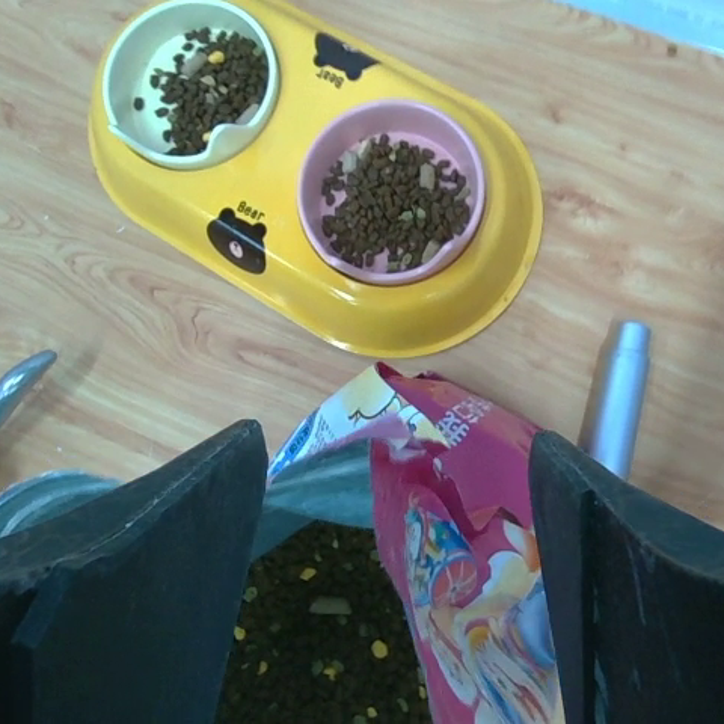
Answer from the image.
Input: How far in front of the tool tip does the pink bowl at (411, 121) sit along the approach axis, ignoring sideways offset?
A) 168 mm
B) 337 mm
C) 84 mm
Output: B)
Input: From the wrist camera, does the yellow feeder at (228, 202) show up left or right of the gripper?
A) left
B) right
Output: A)
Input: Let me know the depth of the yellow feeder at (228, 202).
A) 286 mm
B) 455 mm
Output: B)
